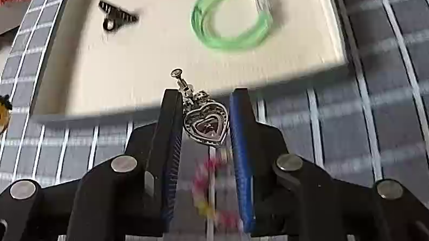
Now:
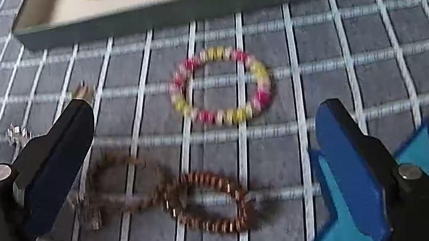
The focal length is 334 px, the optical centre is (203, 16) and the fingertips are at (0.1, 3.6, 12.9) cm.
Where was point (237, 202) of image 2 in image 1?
out of view
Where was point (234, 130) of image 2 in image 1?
[256, 237]
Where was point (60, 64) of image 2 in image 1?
[82, 147]
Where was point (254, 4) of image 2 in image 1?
[276, 91]
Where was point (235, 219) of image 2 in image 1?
out of view
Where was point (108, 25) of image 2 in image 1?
[124, 116]
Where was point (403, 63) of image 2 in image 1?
out of view
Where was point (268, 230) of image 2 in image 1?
out of view
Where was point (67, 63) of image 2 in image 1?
[89, 147]
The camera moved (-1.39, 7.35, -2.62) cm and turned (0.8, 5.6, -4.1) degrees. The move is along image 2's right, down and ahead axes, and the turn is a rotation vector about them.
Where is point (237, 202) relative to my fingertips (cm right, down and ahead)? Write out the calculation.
Same point in image 1: out of view, so can't triangulate
Depth ≈ 17.5 cm
Right of the camera ≈ 2.0 cm
Down from the camera ≈ 11.0 cm
From the fingertips = (right, down, depth) - fingertips = (2.0, 11.0, 17.5) - (0.1, 3.6, 12.9) = (1.9, 7.4, 4.6) cm
Would the fingertips close on that exact spot? no
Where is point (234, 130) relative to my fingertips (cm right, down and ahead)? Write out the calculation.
Same point in image 1: (256, 237)
Lens distortion: too large to triangulate
Depth ≈ 21.1 cm
Right of the camera ≈ 2.0 cm
Down from the camera ≈ 7.5 cm
From the fingertips = (right, down, depth) - fingertips = (2.0, 7.5, 21.1) - (0.1, 3.6, 12.9) = (1.9, 3.9, 8.2) cm
Would the fingertips close on that exact spot? no
